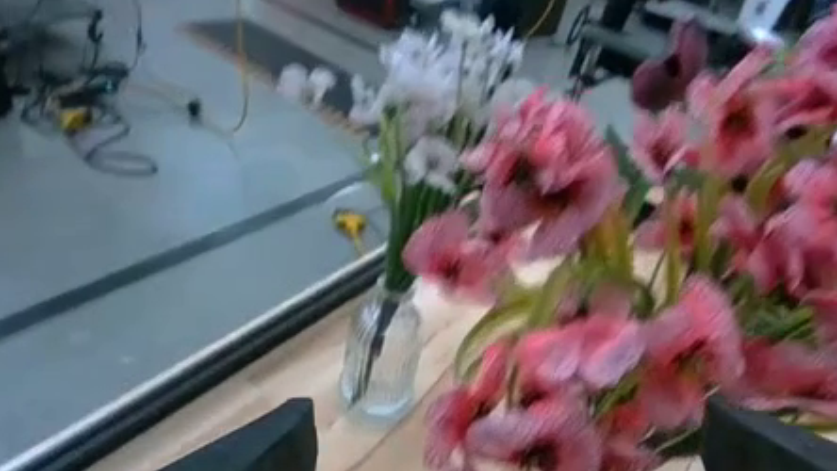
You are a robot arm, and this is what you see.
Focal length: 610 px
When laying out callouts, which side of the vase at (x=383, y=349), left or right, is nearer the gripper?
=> right
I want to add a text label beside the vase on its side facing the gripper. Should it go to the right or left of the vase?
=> right
